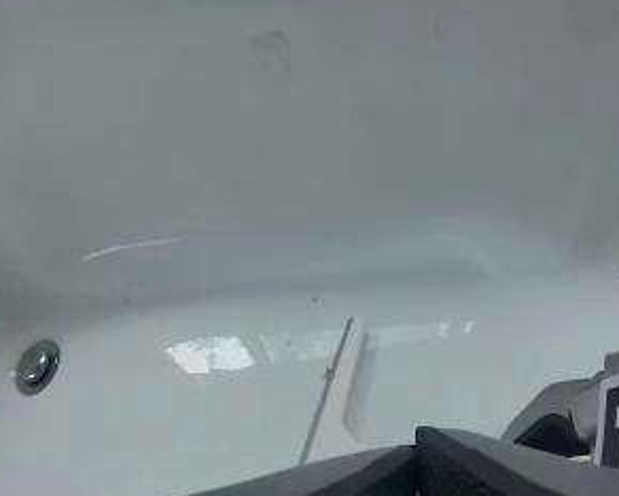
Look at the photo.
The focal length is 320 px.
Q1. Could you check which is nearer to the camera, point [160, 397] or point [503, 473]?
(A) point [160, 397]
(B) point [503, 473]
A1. (B) point [503, 473]

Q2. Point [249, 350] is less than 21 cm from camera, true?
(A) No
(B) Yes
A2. (A) No

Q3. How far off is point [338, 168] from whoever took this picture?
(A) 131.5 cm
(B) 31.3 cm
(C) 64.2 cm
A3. (B) 31.3 cm

